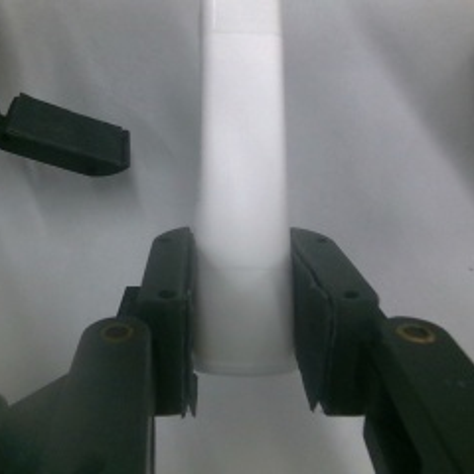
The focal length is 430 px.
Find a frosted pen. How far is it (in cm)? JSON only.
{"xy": [243, 318], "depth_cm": 7.6}
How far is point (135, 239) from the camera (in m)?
0.158
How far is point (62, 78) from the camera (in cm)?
17.8
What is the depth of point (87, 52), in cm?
17.9
